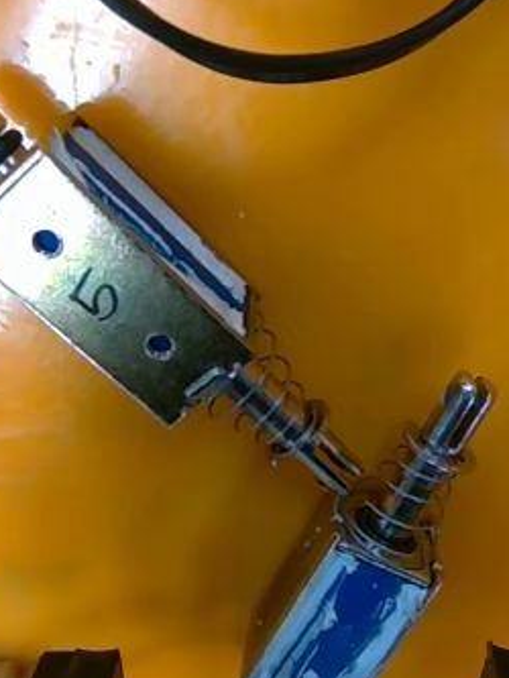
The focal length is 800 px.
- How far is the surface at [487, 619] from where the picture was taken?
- around 116 mm
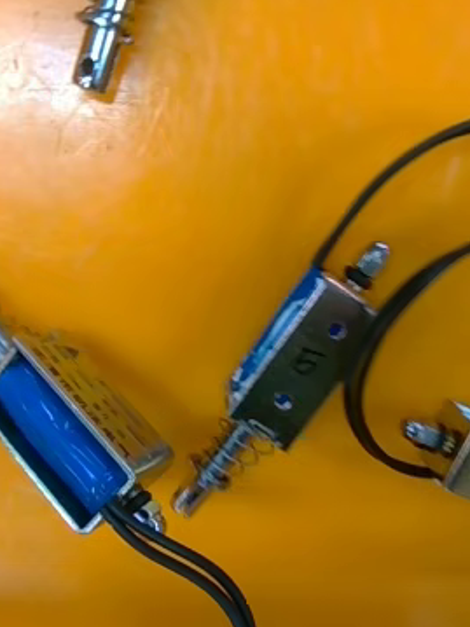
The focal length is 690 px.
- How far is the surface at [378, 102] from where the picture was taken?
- around 123 mm
